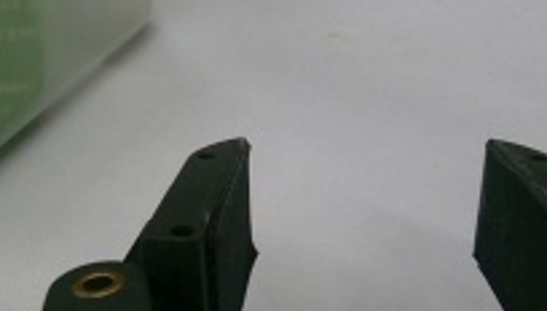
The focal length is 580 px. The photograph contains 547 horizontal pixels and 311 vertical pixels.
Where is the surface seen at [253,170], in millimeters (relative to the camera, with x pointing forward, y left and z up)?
(168, 5, -4)

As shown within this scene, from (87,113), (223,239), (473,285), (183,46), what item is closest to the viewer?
(223,239)

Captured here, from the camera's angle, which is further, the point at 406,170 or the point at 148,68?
the point at 148,68

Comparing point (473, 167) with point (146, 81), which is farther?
point (146, 81)

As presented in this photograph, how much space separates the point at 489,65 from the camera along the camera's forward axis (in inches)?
7.89

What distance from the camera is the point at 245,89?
0.194 m

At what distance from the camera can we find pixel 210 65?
0.205 metres

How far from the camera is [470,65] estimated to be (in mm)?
201

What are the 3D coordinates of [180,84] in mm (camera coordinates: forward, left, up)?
(197, 30, 24)

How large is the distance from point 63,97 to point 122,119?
23 millimetres

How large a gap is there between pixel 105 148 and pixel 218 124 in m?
0.034

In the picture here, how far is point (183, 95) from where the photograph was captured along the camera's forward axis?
0.633 ft

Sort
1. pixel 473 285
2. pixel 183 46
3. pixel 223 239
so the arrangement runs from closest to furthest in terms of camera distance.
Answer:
pixel 223 239 < pixel 473 285 < pixel 183 46

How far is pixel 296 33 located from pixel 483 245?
0.438 ft

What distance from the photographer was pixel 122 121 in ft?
0.605

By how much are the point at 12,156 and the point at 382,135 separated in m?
0.109

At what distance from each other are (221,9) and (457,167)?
11.5 cm

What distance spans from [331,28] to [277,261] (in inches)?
4.21

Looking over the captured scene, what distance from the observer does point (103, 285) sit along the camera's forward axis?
0.073 m

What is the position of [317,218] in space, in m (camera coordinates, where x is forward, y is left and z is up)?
(0.154, -0.012, -0.017)

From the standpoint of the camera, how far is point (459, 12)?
225mm

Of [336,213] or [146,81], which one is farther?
[146,81]

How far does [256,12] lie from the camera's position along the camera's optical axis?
229mm
